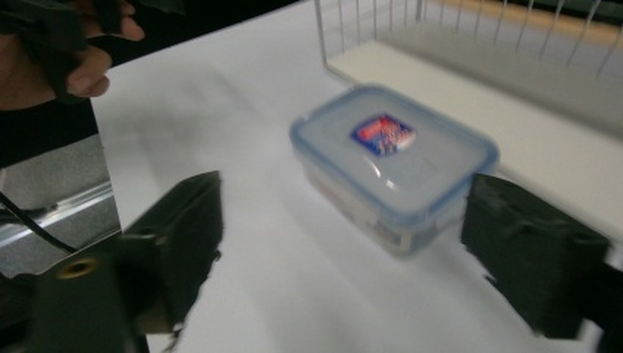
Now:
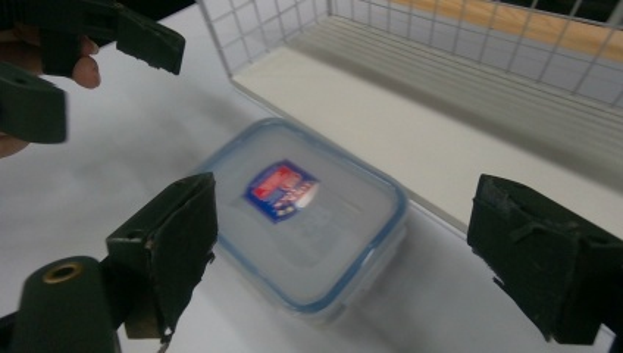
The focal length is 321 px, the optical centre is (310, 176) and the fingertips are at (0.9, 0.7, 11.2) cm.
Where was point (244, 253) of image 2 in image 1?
[352, 176]
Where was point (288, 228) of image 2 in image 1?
[389, 163]
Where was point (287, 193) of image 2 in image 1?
[388, 136]
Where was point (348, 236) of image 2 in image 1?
[442, 173]
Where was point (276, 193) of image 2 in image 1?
[379, 135]
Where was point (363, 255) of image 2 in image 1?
[456, 188]
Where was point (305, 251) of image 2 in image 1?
[404, 180]
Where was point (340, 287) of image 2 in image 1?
[435, 208]
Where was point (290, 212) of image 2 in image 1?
[391, 152]
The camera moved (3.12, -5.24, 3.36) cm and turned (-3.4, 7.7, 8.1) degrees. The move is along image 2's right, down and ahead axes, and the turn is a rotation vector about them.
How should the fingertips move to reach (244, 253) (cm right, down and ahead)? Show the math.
In image 1: (352, 176)
Lens distortion: small
With the camera's turn undone = (352, 176) rotated by (3.4, -7.7, -8.1) degrees = (307, 154)
Disparity in y = 154 − 253 = -99 px
Pixels from centre = 154 − 176 = -22 px
Depth = (focal length × move down − pixels from centre × move ahead) / disparity = (321 × (-5.24) − (-22) × 3.36) / (-99) = (-1682.04 − (-73.92)) / (-99) = -1608.12 / (-99) = 16.2 cm
Right of the camera = (x − centre x) × depth / focal length = (244 − 310) × 16.2 / 321 = -3.3 cm
Down from the camera = (y − centre y) × depth / focal length = (253 − 176) × 16.2 / 321 = 3.9 cm
Offset = (right, down, depth) − fingertips = (-3.3, 3.9, 16.2) − (0.9, 0.7, 11.2) = (-4.2, 3.2, 5.0) cm
Between the fingers? no
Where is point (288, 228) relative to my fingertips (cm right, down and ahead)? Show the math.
In image 1: (389, 163)
Lens distortion: small
With the camera's turn undone = (389, 163) rotated by (3.4, -7.7, -8.1) degrees = (341, 137)
Disparity in y = 137 − 228 = -91 px
Pixels from centre = 137 − 176 = -39 px
Depth = (focal length × move down − pixels from centre × move ahead) / disparity = (321 × (-5.24) − (-39) × 3.36) / (-91) = (-1682.04 − (-131.04)) / (-91) = -1551 / (-91) = 17.0 cm
Right of the camera = (x − centre x) × depth / focal length = (288 − 310) × 17.0 / 321 = -1.2 cm
Down from the camera = (y − centre y) × depth / focal length = (228 − 176) × 17.0 / 321 = 2.8 cm
Offset = (right, down, depth) − fingertips = (-1.2, 2.8, 17.0) − (0.9, 0.7, 11.2) = (-2.1, 2.1, 5.8) cm
Between the fingers? no
